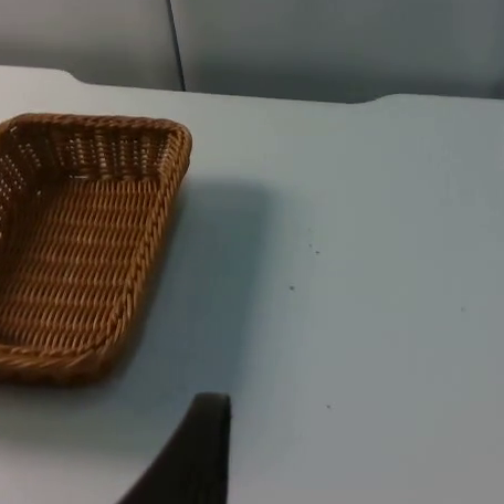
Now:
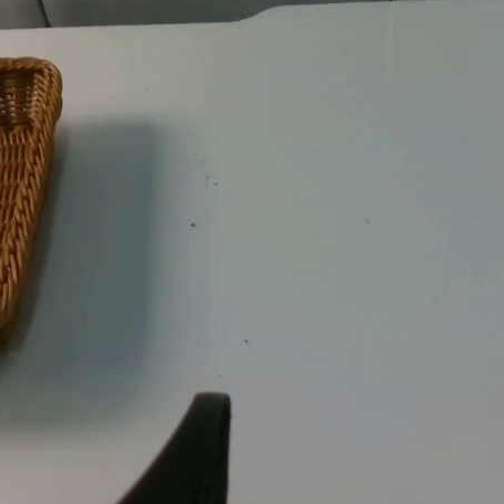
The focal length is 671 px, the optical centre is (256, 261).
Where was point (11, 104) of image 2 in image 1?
[144, 157]
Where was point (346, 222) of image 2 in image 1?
[439, 307]
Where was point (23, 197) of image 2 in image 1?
[145, 243]
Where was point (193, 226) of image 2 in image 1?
[292, 289]
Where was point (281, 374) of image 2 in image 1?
[358, 444]
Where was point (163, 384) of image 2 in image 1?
[245, 434]
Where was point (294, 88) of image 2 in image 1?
[403, 173]
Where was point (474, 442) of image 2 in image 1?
out of view
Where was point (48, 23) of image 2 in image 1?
[183, 87]
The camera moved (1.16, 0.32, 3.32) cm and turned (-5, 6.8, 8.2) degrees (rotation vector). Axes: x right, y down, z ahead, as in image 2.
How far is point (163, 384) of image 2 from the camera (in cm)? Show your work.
In image 1: (245, 434)
Lens distortion: small
With the camera's turn undone = (245, 434) rotated by (5, -6.8, -8.2) degrees = (186, 379)
Parallax in x = 186 − 163 = 23 px
Pixels from centre = 186 − 256 = -70 px
Depth = (focal length × move right − pixels from centre × move ahead) / parallax = (671 × 1.16 − (-70) × 3.32) / 23 = (778.36 − (-232.4)) / 23 = 1010.76 / 23 = 43.9 cm
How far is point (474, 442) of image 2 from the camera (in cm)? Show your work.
In image 1: out of view, so can't triangulate
Estimated depth ≈ 40.6 cm
